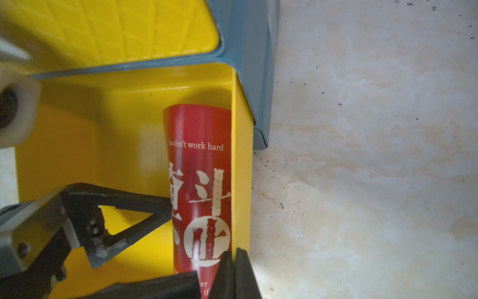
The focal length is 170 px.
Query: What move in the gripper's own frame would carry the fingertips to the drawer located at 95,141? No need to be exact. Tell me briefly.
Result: You'd move 15 cm left, 2 cm up and 10 cm forward.
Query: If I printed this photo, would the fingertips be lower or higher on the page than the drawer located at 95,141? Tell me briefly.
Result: In the photo, the fingertips appear lower than the drawer located at 95,141.
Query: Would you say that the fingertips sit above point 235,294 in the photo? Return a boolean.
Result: True.
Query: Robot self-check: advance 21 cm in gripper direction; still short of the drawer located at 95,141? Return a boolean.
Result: false
